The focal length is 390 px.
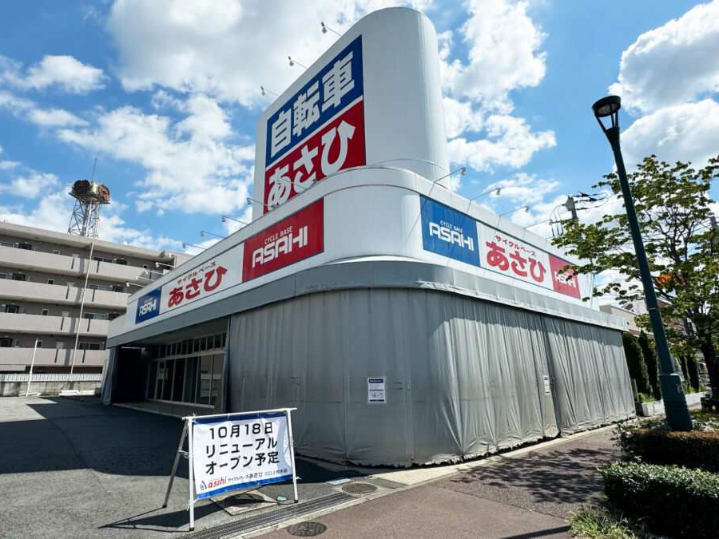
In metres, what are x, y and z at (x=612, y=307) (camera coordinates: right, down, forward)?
(14.39, 2.19, 23.23)

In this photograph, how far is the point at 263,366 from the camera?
9.92 m

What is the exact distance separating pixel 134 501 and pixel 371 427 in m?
4.23

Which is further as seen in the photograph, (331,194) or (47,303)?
(47,303)

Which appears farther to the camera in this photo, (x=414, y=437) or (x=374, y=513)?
(x=414, y=437)

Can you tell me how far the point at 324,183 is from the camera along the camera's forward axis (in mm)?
10084

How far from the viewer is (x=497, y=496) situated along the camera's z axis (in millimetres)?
6015

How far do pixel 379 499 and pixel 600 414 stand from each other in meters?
11.3

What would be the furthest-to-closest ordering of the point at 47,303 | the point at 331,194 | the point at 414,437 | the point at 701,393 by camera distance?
the point at 47,303
the point at 701,393
the point at 331,194
the point at 414,437

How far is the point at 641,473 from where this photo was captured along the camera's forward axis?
197 inches

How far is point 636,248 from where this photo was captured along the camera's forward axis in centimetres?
667

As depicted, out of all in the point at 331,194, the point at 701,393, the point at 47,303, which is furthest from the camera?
the point at 47,303

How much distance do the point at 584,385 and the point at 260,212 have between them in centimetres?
1292

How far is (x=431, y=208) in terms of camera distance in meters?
10.0

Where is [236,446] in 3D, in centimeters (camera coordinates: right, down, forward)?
(-174, 249, 537)

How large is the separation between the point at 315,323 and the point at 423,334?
96.5 inches

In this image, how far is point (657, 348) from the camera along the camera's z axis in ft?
21.3

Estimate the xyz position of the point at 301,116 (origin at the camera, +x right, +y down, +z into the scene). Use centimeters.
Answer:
(-217, -564, 1414)

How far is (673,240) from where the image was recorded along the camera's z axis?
10772 millimetres

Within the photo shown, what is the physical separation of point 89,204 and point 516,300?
42.9 meters

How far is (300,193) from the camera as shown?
35.3 feet

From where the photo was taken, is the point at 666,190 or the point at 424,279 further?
the point at 666,190

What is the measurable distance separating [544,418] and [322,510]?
7796 mm
